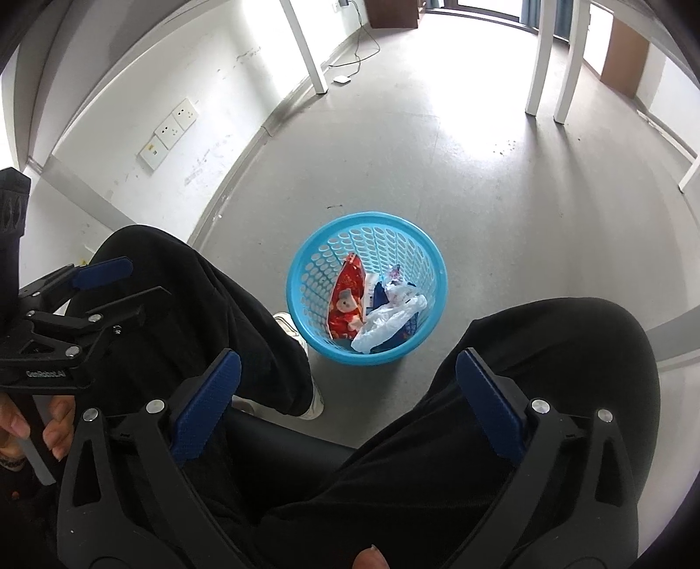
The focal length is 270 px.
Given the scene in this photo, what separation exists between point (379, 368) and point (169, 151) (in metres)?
0.88

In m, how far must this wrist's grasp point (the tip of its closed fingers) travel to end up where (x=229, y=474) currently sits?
0.18

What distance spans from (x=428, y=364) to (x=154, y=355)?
1.829ft

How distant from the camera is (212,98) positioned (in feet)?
2.31

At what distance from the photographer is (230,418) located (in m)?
0.23

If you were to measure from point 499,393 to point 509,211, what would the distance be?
0.79m

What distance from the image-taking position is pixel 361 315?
1.726 ft

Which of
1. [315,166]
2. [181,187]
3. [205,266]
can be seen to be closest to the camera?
[205,266]

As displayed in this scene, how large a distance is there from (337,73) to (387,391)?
154.8 centimetres

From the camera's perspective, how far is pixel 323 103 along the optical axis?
1080 millimetres

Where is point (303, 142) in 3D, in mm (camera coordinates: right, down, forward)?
(-181, -550, 986)

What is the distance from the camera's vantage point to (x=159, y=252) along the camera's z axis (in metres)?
0.23

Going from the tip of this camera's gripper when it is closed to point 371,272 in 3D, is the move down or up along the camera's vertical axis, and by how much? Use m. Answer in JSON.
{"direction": "up", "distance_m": 0.048}

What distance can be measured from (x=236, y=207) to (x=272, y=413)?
72.1 centimetres

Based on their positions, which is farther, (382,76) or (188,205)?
(382,76)

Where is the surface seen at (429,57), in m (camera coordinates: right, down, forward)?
(0.484, -1.301, 1.134)

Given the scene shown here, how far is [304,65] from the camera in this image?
1.07m

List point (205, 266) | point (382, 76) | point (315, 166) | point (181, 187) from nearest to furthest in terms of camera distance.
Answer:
point (205, 266), point (181, 187), point (315, 166), point (382, 76)

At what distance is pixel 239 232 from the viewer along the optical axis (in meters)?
0.87

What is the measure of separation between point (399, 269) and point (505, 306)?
300mm

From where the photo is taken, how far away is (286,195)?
2.896 feet

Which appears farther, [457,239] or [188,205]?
[188,205]

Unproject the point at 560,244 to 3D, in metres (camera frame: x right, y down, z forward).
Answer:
(0.628, -0.098, 0.609)

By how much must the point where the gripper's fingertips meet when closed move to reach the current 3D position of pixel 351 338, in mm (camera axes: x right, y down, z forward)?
(5, 78, 369)

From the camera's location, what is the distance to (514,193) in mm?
703

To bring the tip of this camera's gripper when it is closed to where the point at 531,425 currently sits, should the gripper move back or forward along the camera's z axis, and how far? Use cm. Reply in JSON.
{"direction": "back", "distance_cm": 7.2}

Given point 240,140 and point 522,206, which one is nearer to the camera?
point 522,206
